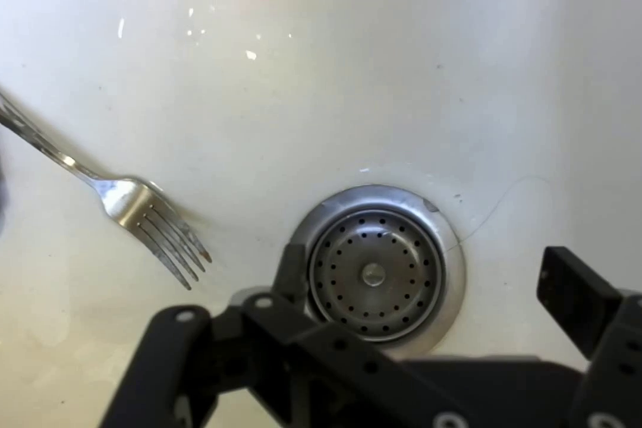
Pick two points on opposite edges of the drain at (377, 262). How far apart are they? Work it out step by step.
True span ≈ 11.0 cm
Opposite edges: (298, 226), (462, 302)
Span in the image = sqrt((462 - 298)^2 + (302 - 226)^2) = 181 px
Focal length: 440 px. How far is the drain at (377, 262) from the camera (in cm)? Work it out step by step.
Depth = focal length * true span / span in the image = 440 * 11.0 / 181 = 26.7 cm
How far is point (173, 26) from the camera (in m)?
0.24
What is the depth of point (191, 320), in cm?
10.5
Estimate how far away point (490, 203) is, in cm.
26.1
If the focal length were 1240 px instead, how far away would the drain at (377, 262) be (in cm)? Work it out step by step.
Depth = focal length * true span / span in the image = 1240 * 11.0 / 181 = 75.4 cm
